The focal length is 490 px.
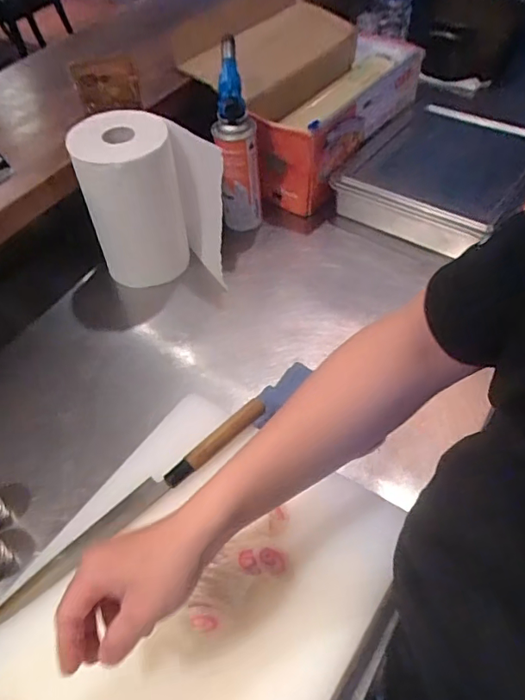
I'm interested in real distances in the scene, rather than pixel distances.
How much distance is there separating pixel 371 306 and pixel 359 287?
45 mm

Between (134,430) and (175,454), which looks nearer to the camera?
(175,454)

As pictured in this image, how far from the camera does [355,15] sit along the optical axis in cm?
108.4

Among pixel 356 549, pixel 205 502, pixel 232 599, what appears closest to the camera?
pixel 205 502

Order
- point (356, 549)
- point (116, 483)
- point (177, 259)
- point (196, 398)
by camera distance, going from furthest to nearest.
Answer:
point (177, 259) → point (196, 398) → point (116, 483) → point (356, 549)

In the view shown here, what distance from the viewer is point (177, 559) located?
33.0 centimetres

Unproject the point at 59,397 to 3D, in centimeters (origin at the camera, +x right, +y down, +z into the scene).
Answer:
(-26.5, 6.5, 64.3)

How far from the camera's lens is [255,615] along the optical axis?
417 mm

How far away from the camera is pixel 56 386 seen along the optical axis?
651 mm

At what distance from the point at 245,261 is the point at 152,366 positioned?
23.8cm

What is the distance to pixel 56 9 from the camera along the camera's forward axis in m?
2.069

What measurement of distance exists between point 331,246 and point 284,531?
1.654ft

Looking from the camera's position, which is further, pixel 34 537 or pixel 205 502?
pixel 34 537

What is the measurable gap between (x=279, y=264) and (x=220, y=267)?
0.329 ft

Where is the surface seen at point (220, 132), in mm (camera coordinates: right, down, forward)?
(-60, -303, 733)

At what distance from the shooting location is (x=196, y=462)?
0.516 metres

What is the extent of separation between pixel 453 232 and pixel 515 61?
638 millimetres

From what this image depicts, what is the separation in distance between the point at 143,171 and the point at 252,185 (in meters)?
0.191

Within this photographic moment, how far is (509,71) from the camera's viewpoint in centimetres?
113.7

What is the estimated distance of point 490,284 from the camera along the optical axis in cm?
35.2

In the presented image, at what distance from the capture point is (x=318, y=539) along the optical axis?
0.465 m

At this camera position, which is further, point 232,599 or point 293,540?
point 293,540

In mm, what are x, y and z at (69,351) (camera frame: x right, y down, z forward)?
(-265, 4, 681)
